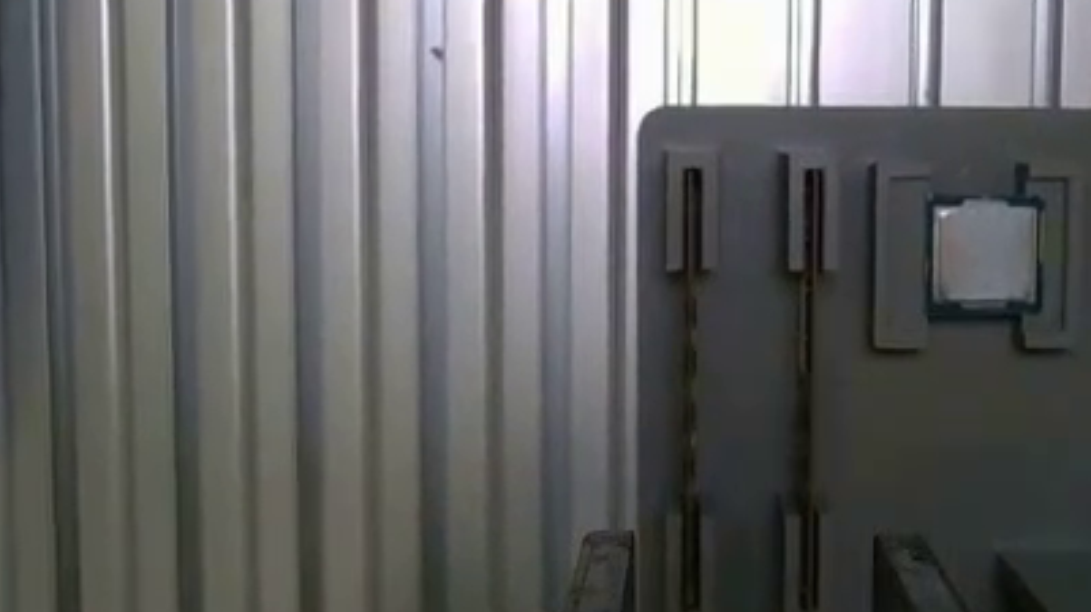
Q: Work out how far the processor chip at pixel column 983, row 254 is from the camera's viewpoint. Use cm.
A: 32.8 cm
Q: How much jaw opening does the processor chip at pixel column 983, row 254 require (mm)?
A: 33 mm
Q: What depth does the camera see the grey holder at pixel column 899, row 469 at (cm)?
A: 34.3 cm
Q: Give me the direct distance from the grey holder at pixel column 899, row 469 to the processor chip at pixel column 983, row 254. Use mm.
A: 74 mm
